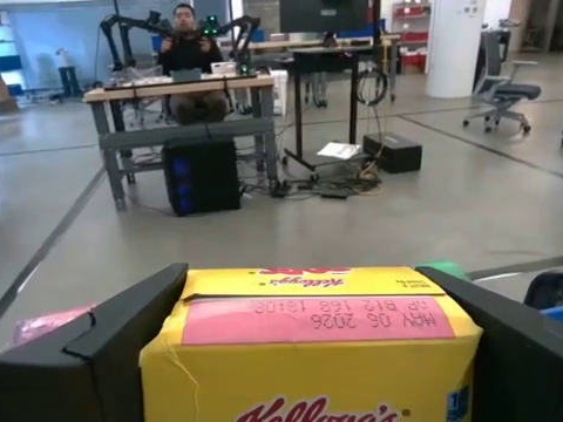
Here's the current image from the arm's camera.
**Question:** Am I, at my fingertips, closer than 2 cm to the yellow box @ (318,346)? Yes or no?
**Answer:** No.

